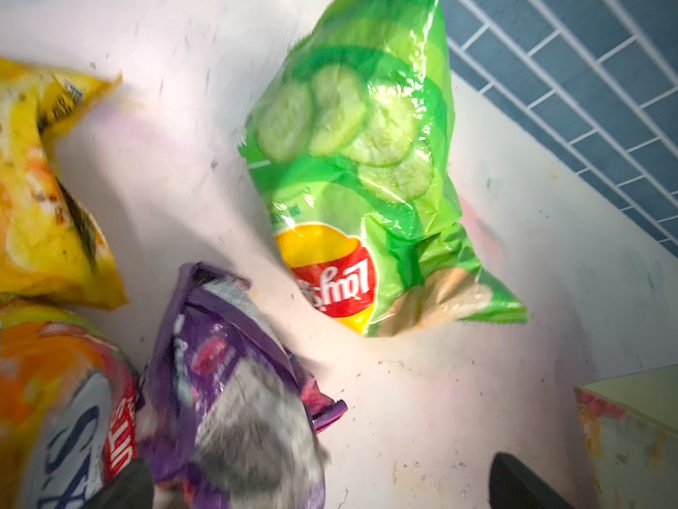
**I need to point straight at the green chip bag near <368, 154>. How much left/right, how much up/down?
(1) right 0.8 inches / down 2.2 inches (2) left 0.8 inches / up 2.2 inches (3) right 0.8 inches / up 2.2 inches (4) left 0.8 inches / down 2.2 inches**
3

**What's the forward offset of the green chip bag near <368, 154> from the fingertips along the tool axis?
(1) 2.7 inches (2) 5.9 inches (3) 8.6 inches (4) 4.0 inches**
4

